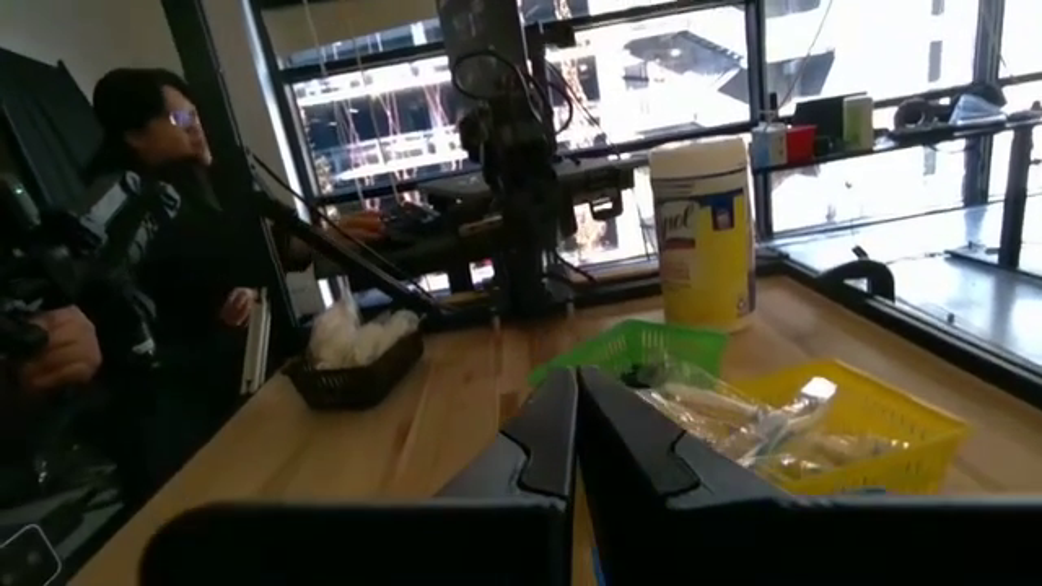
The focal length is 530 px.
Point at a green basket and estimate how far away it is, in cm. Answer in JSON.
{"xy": [639, 342], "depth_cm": 53.2}
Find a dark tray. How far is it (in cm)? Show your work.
Position in the image: (352, 389)
Edges: (299, 392), (413, 365)
Apparent size = √((413 - 299)² + (392 - 365)²) = 117 px
True size ≈ 12.9 cm
Distance from the camera = focal length × true size / apparent size = 530 × 12.9 / 117 = 58.4 cm
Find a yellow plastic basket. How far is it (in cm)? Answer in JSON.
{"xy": [873, 409], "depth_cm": 35.0}
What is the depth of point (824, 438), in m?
0.32
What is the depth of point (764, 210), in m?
3.42
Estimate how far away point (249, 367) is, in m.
0.69
